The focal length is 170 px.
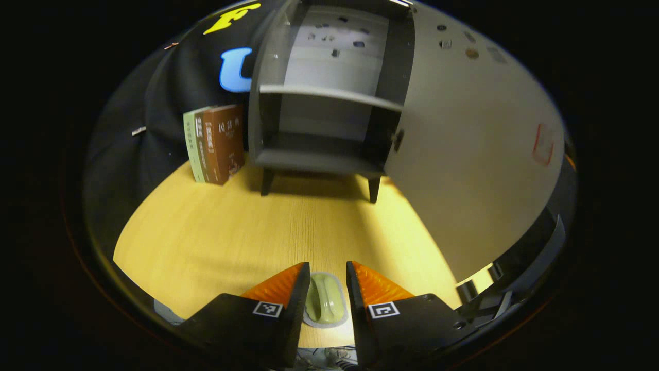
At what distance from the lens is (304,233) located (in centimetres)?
23.6

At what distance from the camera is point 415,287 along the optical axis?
6.94 inches

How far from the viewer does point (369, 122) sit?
366mm

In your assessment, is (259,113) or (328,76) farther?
(328,76)

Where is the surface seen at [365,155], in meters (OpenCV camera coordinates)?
(0.074, -0.073, 0.319)

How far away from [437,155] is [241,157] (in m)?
0.375

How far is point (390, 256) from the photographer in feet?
0.725

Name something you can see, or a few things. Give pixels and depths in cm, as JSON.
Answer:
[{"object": "yellow wooden table", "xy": [257, 232], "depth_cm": 21.9}, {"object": "small grey cabinet", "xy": [329, 129], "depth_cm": 37.9}]

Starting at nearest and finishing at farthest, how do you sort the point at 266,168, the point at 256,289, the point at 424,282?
the point at 256,289 < the point at 424,282 < the point at 266,168

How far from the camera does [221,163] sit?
0.876ft

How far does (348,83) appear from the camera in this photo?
1.101 feet

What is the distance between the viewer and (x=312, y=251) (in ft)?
0.694

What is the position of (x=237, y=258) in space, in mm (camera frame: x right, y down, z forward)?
(-120, 106, 174)

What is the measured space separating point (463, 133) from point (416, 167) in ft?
0.279

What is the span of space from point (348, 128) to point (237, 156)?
10.72 inches

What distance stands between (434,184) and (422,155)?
0.048 m

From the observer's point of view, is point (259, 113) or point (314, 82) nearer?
point (259, 113)

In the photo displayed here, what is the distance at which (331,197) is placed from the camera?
31.7 cm
